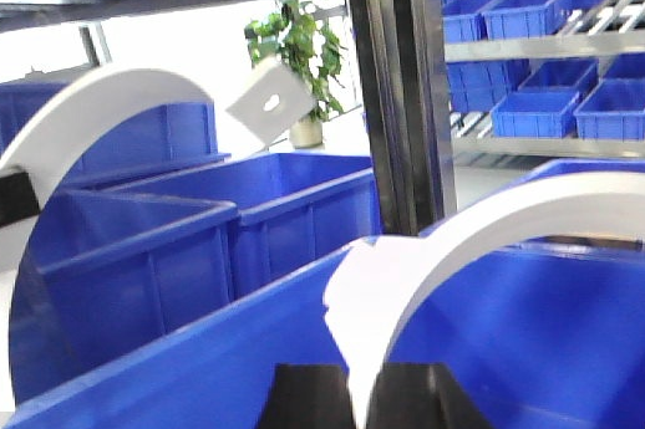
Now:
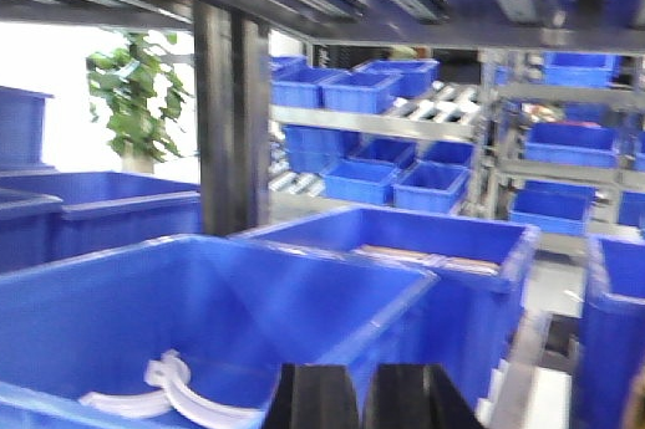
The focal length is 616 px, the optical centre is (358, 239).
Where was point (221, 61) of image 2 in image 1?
[382, 17]
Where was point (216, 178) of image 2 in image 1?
[390, 151]
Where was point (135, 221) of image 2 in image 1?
[312, 213]
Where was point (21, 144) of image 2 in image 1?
[195, 136]
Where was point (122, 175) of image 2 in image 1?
[293, 156]
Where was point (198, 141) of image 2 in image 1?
[367, 113]
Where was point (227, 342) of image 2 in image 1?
[430, 356]
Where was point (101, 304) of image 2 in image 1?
[291, 337]
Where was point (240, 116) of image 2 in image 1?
[411, 77]
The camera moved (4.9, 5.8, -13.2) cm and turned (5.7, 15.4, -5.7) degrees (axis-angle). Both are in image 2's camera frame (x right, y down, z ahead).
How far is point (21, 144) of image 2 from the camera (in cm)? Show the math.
Same point in image 1: (195, 136)
Lens distortion: small
With the camera's turn undone = (195, 136) rotated by (-5.7, -15.4, 5.7) degrees = (13, 164)
Parallax in y = 164 - 144 = 20 px
Pixels from centre = 164 - 239 = -75 px
Depth = (focal length · move down - pixels from centre · move ahead) / parallax = (616 · 5.8 - (-75) · (-13.2)) / 20 = (3572.8 - 990) / 20 = 2582.8 / 20 = 129.1 cm
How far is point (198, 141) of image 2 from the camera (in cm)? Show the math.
Same point in image 1: (367, 113)
Lens distortion: small
With the camera's turn undone = (367, 113) rotated by (-5.7, -15.4, 5.7) degrees = (209, 166)
Parallax in y = 166 - 141 = 25 px
Pixels from centre = 166 - 239 = -73 px
Depth = (focal length · move down - pixels from centre · move ahead) / parallax = (616 · 5.8 - (-73) · (-13.2)) / 25 = (3572.8 - 963.6) / 25 = 2609.2 / 25 = 104.4 cm
